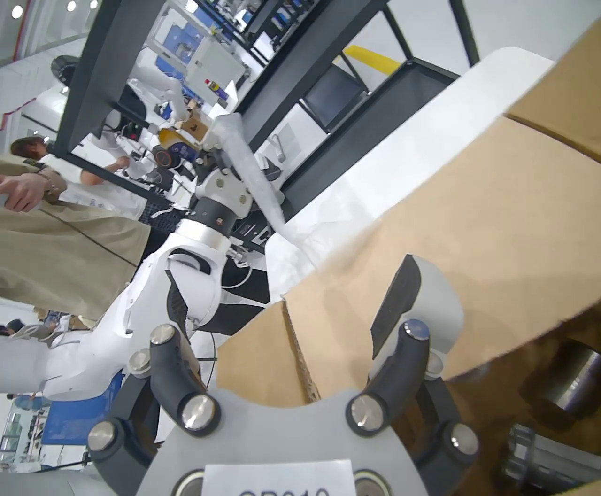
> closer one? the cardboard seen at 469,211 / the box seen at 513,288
The box
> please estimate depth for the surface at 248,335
24.6 cm
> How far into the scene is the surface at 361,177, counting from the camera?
44.1 cm
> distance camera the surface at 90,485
30.7 cm
